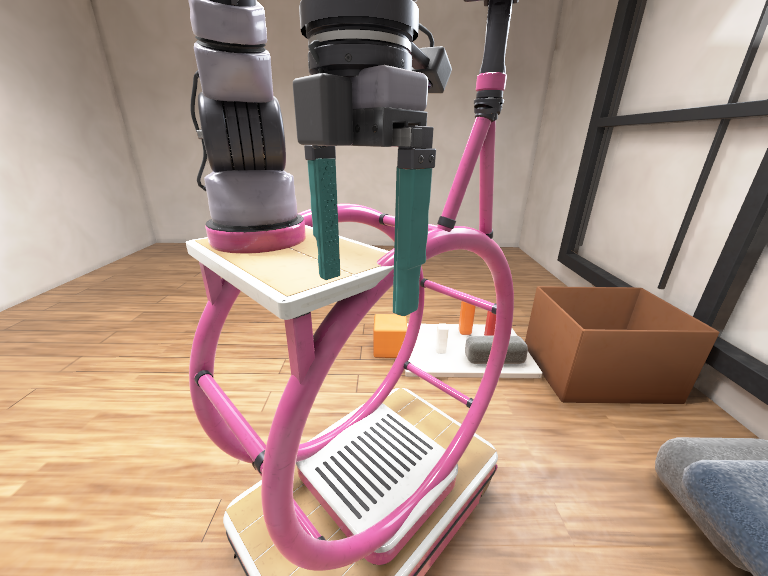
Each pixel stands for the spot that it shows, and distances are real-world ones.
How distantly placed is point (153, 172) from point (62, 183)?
0.983 meters

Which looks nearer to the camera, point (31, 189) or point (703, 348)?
point (703, 348)

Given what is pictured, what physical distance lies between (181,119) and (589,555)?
4620 mm

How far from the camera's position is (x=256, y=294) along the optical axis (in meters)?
0.452

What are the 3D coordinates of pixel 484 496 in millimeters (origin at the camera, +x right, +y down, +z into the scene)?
(368, 762, 1208)

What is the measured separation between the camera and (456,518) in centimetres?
100.2

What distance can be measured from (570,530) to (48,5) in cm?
495.1

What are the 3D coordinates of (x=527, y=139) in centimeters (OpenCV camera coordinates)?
(157.4, -162.9, 362.4)

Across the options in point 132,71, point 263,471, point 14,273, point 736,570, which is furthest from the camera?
point 132,71

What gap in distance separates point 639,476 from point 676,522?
0.170m

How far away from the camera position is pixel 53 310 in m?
2.467

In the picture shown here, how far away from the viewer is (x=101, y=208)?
10.828ft

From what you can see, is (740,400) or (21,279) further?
(21,279)

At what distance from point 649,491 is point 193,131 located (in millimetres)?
4593

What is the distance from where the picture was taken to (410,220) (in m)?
0.201

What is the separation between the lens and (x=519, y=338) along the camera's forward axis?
1.857 metres

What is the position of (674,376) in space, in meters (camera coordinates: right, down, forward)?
(1.389, 0.423, 1.580)

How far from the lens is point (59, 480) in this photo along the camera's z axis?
1.245m

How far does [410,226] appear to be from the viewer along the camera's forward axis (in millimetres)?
202

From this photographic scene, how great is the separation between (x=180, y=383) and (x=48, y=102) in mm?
2880

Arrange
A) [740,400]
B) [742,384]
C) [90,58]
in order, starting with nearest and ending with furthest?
1. [742,384]
2. [740,400]
3. [90,58]

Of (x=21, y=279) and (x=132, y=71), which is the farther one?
(x=132, y=71)

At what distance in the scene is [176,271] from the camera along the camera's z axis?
3.223 m
